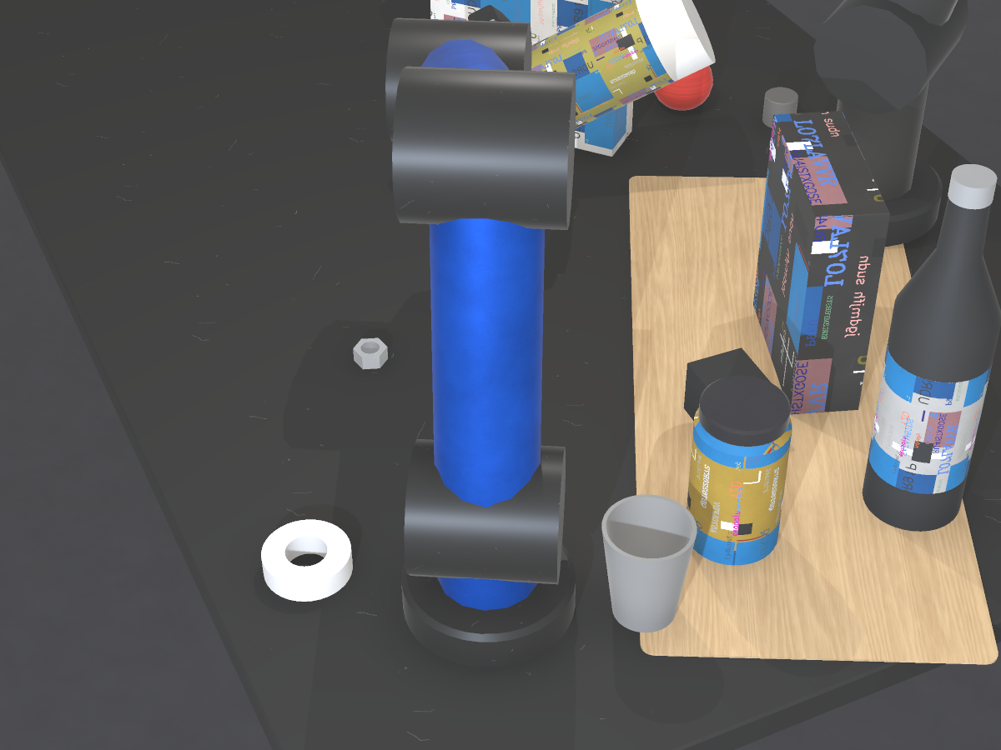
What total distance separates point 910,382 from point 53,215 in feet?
2.826

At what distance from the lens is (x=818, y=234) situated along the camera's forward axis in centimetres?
132.7

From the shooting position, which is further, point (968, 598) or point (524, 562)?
point (968, 598)

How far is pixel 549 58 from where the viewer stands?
5.242ft

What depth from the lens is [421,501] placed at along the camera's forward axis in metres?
1.180

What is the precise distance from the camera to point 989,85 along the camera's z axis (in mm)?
3373

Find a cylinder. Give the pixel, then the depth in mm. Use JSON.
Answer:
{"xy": [778, 103], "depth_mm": 1772}

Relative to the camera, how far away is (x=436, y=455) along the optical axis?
118.4 centimetres

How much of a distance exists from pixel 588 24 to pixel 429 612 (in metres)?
0.624

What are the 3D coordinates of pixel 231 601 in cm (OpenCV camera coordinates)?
(-20.0, 16.9, 129.1)

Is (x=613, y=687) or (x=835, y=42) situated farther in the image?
(x=835, y=42)

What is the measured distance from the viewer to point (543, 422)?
1444 mm

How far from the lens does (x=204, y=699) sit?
221.6cm

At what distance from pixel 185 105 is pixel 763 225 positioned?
2.219 feet

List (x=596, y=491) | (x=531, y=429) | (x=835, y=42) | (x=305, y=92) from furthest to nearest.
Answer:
1. (x=305, y=92)
2. (x=835, y=42)
3. (x=596, y=491)
4. (x=531, y=429)

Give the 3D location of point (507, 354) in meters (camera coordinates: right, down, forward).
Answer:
(0.005, -0.013, 1.116)

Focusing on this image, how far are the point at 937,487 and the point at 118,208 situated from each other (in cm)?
83.7

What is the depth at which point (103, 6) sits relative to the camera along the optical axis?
2.012m
